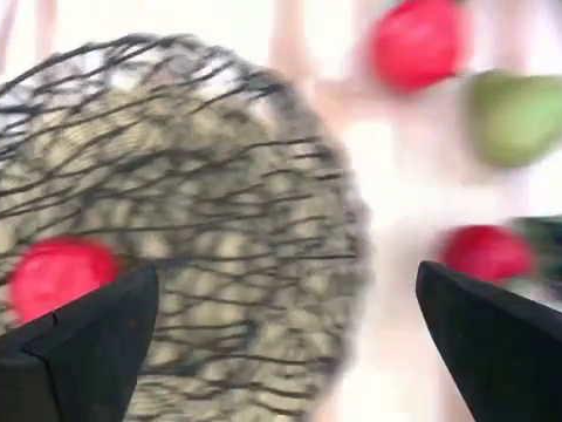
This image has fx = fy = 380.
Q: how far away is the surface at (253,198) from the camera in this shot
(Unit: inches)
A: 13.9
Q: how far away is the surface at (31,76) from the camera in this shot
(Unit: inches)
A: 10.7
Q: how far away is the surface at (53,405) from the camera in this shot
(Unit: inches)
A: 2.3
Q: how far away is the surface at (203,171) from the camera in this shot
(Unit: inches)
A: 14.0
Q: how far away is the surface at (178,294) from the camera in this shot
(Unit: inches)
A: 13.3
Q: how far away is the surface at (88,175) from the camera in this shot
(Unit: inches)
A: 13.7
Q: Check whether the distance from the camera to the surface at (279,114) exceeds 27 in.
A: no
